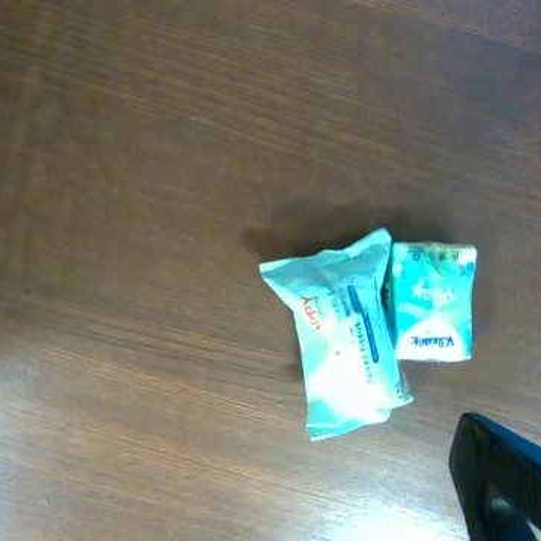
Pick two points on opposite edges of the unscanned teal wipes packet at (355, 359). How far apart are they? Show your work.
True size ≈ 12.1 cm
Edge pixels: (324, 252), (374, 422)
Apparent size = sqrt((374 - 324)^2 + (422 - 252)^2) = 177 px
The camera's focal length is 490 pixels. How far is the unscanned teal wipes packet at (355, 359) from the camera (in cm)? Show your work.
Depth = focal length * true size / apparent size = 490 * 12.1 / 177 = 33.5 cm
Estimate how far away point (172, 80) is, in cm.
33.2
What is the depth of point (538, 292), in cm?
33.7
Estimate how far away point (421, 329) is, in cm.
31.2
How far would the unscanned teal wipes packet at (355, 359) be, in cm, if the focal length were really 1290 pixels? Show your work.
Depth = focal length * true size / apparent size = 1290 * 12.1 / 177 = 88.2 cm
